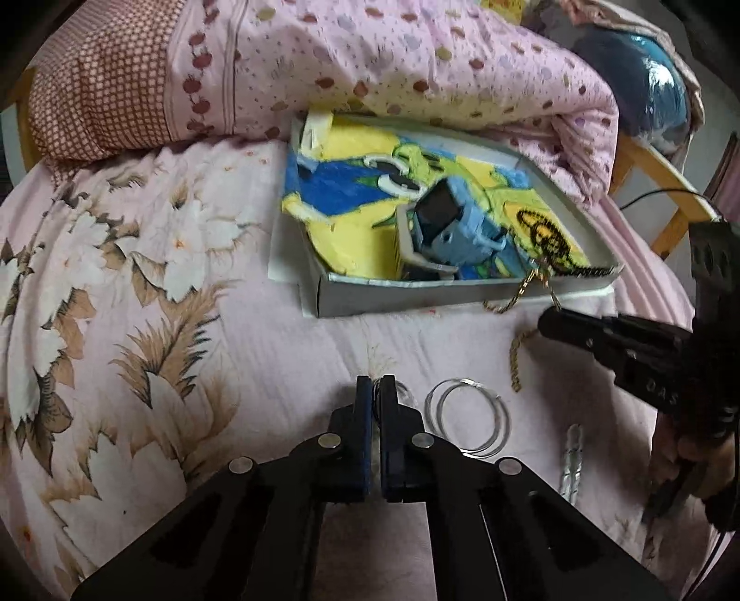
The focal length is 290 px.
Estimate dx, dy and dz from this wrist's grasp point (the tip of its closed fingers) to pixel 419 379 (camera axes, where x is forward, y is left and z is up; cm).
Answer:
(1.2, -2.5, 0.0)

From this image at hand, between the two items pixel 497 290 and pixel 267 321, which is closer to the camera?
pixel 267 321

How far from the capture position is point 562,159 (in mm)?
370

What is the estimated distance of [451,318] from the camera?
17.1 centimetres

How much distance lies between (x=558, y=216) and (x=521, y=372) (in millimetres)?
289

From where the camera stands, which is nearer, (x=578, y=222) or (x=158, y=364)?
(x=158, y=364)

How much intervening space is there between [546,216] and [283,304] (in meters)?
0.35

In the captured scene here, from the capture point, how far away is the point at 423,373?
14.6 cm

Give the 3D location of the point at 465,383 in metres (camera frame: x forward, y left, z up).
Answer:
(0.148, -0.052, -0.039)

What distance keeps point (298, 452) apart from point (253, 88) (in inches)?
11.02

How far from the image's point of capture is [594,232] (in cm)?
27.5

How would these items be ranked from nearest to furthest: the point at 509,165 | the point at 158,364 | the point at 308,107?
1. the point at 158,364
2. the point at 308,107
3. the point at 509,165

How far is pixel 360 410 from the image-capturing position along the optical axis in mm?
95

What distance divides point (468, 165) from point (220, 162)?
299 mm

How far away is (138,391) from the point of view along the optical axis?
9.8cm

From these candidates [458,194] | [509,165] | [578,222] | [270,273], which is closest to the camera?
[458,194]

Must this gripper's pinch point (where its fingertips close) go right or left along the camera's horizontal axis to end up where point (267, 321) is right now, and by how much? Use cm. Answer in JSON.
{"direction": "left", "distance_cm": 5.4}

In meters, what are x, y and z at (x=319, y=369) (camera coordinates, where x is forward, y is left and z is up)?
(0.134, 0.025, -0.028)

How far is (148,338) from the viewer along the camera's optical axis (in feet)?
0.38

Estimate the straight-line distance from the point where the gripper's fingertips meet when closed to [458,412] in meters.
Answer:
0.05

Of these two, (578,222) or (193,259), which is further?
(578,222)

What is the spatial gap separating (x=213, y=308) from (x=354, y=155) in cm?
22.2

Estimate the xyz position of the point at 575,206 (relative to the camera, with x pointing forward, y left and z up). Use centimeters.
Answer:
(29.5, -27.9, 14.4)

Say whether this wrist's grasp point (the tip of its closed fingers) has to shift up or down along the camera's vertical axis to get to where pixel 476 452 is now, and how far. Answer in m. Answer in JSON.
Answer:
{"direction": "down", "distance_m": 0.036}

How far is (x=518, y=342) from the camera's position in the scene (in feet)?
0.57

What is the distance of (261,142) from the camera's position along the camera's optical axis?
0.26 m

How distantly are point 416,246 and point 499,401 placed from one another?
0.334ft
